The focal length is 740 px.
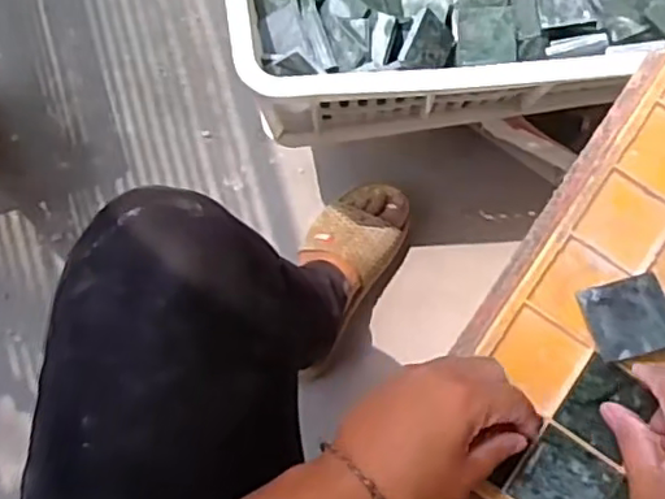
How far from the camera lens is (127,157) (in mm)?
794

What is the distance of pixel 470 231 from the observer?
0.83 meters

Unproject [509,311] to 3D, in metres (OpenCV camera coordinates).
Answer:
(0.109, 0.037, 0.451)

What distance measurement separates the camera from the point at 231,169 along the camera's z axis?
0.81m

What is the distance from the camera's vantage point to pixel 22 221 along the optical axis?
77.1 centimetres

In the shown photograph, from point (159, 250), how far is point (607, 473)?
287mm

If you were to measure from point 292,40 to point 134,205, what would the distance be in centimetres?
24.9

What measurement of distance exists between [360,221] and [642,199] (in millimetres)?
357

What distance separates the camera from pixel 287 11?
1.933 ft

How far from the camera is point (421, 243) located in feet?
2.75

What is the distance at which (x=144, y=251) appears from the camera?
379 millimetres

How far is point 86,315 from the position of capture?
14.68 inches

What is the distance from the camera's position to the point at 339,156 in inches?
32.41

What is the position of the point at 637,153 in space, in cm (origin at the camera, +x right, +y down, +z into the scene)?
(19.2, -6.1, 45.7)

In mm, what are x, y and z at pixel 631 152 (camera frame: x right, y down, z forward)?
(189, -62, 457)

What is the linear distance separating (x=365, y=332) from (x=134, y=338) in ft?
1.54
